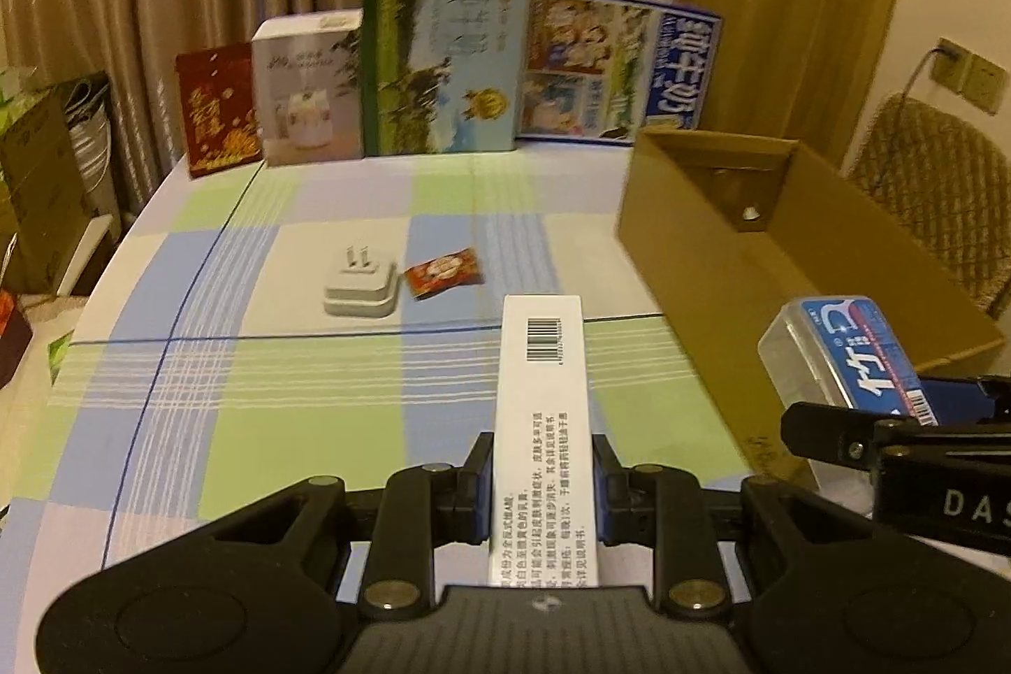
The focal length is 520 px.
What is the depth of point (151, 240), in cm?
45.9
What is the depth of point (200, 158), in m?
0.544
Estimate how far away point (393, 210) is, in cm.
54.7
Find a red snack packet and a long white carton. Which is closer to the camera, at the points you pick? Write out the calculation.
Red snack packet: at (440, 274), depth ≈ 45.4 cm
Long white carton: at (545, 529), depth ≈ 11.5 cm
Depths: 11.5 < 45.4
Closer: long white carton
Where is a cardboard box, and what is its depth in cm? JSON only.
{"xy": [712, 261], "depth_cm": 37.2}
